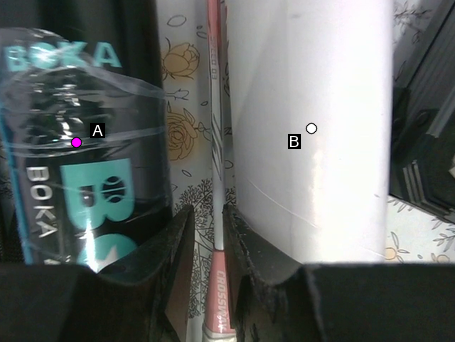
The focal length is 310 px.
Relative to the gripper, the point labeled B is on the right.
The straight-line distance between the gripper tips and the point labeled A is 7.0 centimetres.
